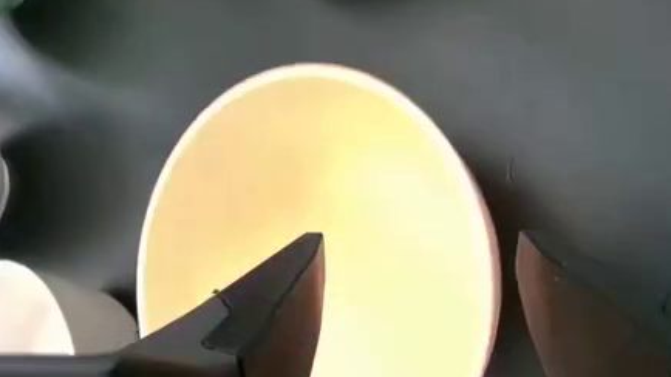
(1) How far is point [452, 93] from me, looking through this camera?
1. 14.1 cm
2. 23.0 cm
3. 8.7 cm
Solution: 2.
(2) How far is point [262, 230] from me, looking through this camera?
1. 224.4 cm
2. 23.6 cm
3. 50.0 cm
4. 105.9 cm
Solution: 2.
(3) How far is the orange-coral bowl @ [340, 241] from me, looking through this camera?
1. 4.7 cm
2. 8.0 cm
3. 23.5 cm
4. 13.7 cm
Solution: 3.
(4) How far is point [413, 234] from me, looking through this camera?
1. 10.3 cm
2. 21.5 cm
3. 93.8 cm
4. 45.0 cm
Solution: 2.
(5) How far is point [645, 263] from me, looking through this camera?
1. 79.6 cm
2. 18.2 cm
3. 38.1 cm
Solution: 2.
